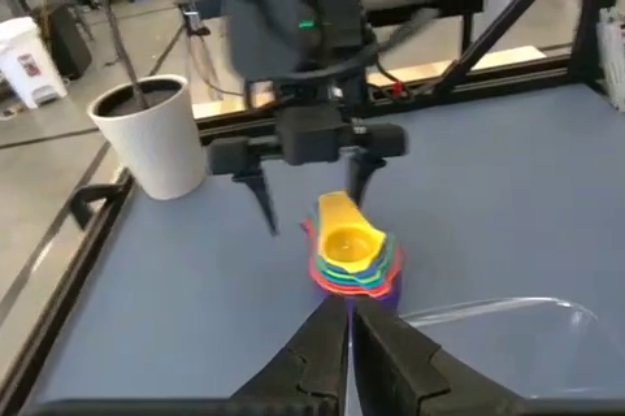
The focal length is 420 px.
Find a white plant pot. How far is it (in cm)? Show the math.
Location: (152, 135)
Opposite edges: (116, 149), (197, 129)
Size in pixels = √((197 − 116)² + (149 − 129)²) = 83 px
True size ≈ 10.6 cm
Depth = focal length × true size ÷ size in pixels = 420 × 10.6 ÷ 83 = 53.6 cm
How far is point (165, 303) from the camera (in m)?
0.456
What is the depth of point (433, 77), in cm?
70.1
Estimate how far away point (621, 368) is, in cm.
33.0
